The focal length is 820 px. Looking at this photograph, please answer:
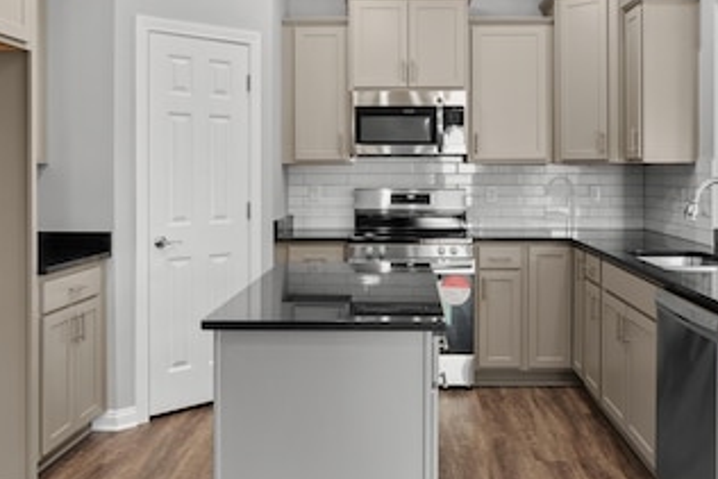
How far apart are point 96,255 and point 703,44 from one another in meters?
3.36

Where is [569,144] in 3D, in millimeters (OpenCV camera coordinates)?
(1348, -612, 5128)

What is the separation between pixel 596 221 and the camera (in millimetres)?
5530

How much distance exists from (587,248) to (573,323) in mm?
592

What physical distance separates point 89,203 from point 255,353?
2339 mm

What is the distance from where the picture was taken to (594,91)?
497cm

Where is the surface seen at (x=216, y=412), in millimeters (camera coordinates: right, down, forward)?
(-385, 469, 2322)

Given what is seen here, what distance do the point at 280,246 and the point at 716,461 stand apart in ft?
9.89

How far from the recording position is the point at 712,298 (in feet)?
8.32

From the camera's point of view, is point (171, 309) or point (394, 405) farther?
point (171, 309)

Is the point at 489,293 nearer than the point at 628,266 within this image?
No

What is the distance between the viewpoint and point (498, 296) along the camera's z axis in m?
5.02

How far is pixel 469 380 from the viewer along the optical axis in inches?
195

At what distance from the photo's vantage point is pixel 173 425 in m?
4.37

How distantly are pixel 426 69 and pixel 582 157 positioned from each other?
1.14 m

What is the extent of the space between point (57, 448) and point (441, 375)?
84.2 inches

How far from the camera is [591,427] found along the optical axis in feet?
13.9

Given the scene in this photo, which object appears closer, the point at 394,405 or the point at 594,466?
the point at 394,405

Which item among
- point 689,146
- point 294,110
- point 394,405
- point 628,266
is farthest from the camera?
point 294,110

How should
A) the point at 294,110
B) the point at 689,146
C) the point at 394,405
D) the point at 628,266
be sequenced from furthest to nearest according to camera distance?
the point at 294,110
the point at 689,146
the point at 628,266
the point at 394,405

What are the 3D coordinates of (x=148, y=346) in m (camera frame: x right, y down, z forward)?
(-1.09, 0.55, 4.40)

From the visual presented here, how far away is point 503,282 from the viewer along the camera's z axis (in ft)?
16.4

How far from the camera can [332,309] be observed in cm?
238
